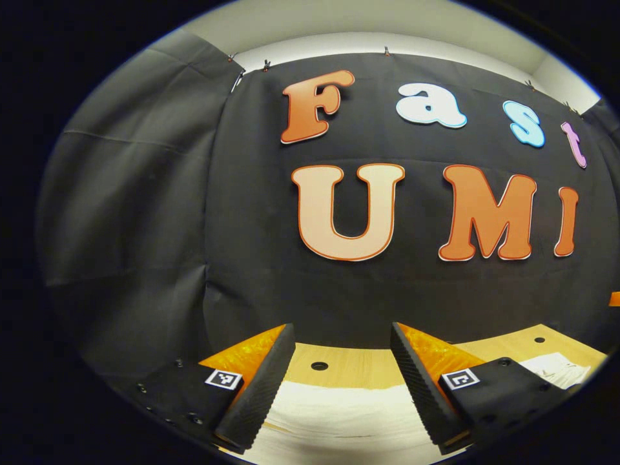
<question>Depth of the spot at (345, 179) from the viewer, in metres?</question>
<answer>0.590 m</answer>
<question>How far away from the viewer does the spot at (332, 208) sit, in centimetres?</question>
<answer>59.8 cm</answer>
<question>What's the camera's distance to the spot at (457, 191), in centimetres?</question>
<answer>47.9 cm</answer>
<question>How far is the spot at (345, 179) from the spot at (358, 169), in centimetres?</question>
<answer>5.4 cm</answer>
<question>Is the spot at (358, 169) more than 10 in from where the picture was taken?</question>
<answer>Yes</answer>
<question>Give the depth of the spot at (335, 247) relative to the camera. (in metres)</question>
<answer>0.597 m</answer>
